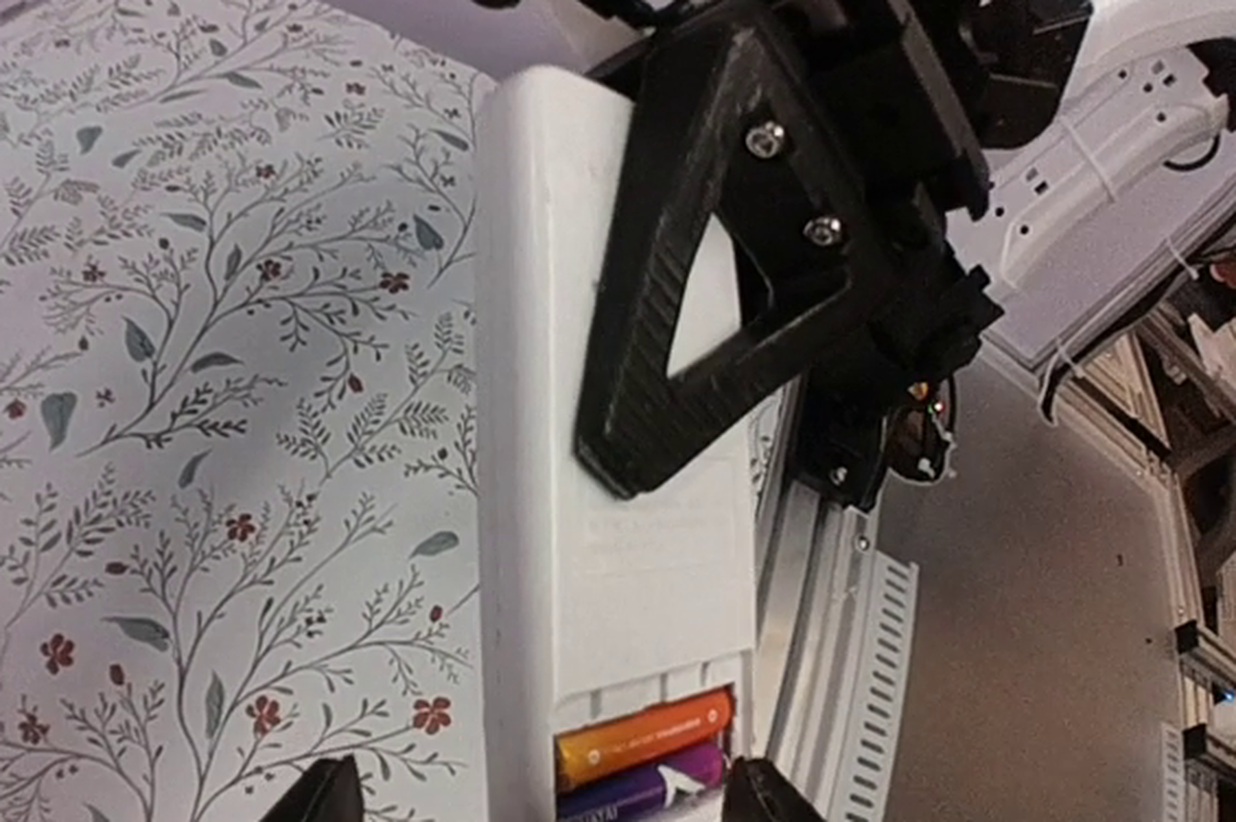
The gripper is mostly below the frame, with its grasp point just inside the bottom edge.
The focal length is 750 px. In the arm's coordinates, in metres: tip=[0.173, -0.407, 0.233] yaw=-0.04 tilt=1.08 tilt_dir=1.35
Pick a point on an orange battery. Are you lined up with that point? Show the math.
Orange battery: at (598, 753)
Going straight down, the gripper lands at: (536, 802)
Gap right in the picture: about 0.010 m
Gap up in the picture: about 0.007 m
Picture right, in the arm's axes = (cos(yaw), sin(yaw)) = (cos(-0.04), sin(-0.04)) = (0.999, -0.040)
Picture up, in the arm's axes = (-sin(yaw), cos(yaw)) = (0.040, 0.999)
Move = gap right * picture right + gap up * picture up = 0.010 * (0.999, -0.040) + 0.007 * (0.040, 0.999) = (0.010, 0.007) m
Target = tip + move = (0.173, -0.407) + (0.010, 0.007) = (0.183, -0.400) m
Length of the move = sqrt(0.010^2 + 0.007^2) = 0.012 m
Lined up (within 0.02 m)? 0.012 < 0.02, so yes
